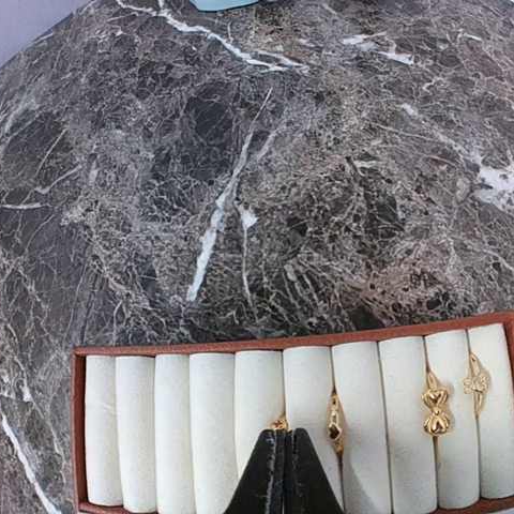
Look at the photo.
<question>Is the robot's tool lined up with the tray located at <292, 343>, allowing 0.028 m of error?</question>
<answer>yes</answer>
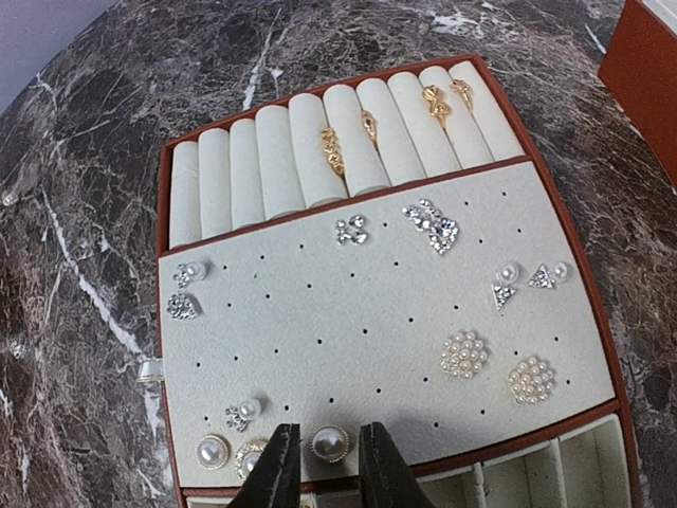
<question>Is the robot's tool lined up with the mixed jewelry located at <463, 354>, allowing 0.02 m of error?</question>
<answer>no</answer>
